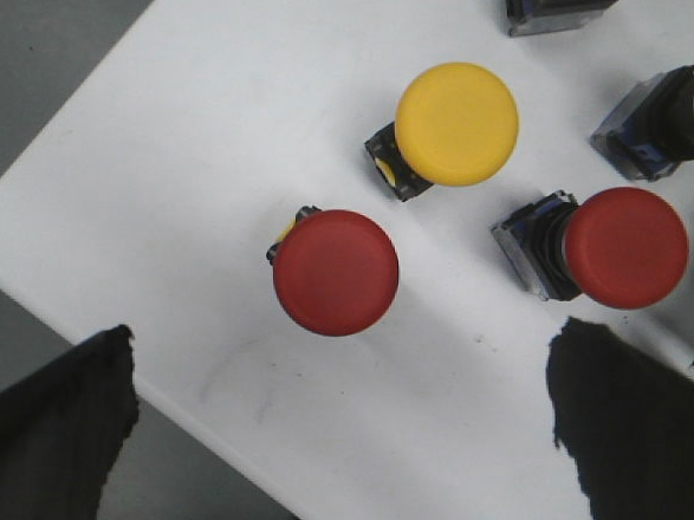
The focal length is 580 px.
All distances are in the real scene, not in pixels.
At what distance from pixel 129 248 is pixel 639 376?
0.207m

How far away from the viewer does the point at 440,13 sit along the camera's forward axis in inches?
9.71

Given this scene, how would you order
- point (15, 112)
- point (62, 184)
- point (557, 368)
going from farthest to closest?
1. point (15, 112)
2. point (62, 184)
3. point (557, 368)

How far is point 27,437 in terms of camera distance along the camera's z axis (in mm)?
69

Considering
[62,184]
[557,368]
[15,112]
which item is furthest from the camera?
[15,112]

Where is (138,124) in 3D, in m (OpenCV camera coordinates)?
(-0.086, -0.056, 0.239)

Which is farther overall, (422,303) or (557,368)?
(422,303)

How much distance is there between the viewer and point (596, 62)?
0.253 meters

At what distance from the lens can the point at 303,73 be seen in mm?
243

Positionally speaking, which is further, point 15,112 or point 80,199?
point 15,112

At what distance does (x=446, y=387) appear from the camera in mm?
254

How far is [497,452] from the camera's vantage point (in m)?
0.257

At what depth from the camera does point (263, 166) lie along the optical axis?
244 mm

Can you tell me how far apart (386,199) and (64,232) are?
134 mm

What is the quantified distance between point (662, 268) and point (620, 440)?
0.115m

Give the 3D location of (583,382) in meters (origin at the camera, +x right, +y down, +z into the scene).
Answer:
(0.038, 0.020, 0.096)

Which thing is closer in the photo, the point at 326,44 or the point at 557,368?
the point at 557,368

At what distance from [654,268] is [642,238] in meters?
0.010

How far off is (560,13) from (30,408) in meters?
0.226

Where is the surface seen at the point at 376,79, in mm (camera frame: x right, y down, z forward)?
(13, -77, 246)

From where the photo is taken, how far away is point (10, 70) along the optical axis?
37.13 inches

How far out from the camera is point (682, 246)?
0.597 feet

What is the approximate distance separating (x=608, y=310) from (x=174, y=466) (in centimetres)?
93.4
